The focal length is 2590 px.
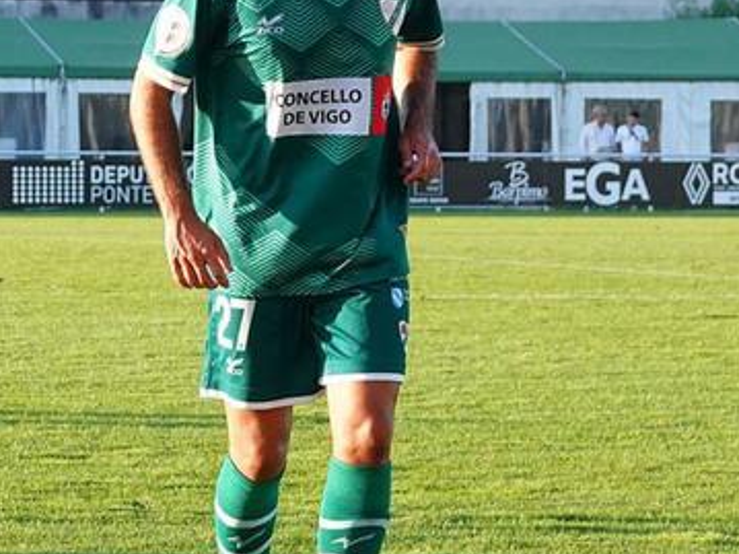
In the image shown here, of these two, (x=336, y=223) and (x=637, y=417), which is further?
(x=637, y=417)

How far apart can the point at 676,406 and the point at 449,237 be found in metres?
16.5

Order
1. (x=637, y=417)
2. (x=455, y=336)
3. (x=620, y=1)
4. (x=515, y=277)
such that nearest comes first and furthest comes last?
(x=637, y=417)
(x=455, y=336)
(x=515, y=277)
(x=620, y=1)

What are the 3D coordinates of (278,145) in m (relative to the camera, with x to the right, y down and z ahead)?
(-0.18, -0.26, 5.18)

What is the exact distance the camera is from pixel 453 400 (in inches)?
427

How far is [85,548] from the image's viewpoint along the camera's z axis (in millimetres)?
6849

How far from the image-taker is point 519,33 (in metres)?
49.1

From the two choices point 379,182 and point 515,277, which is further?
point 515,277

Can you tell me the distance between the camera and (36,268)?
20.9 meters

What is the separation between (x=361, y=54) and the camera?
522cm

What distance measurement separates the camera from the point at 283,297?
205 inches

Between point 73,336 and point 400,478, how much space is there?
6.11 meters

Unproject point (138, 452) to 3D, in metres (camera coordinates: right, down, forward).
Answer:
(-0.80, 0.61, 9.01)

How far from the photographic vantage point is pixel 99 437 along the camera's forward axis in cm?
943

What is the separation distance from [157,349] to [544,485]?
18.0 feet

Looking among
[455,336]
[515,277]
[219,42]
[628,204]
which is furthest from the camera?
[628,204]

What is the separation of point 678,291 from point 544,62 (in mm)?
28948

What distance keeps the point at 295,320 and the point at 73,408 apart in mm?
5333

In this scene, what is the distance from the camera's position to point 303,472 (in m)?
8.44

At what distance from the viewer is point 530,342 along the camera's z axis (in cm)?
1381

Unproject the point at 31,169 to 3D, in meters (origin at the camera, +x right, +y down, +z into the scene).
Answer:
(-4.70, -1.49, 35.96)

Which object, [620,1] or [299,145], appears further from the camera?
[620,1]

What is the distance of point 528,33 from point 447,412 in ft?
129
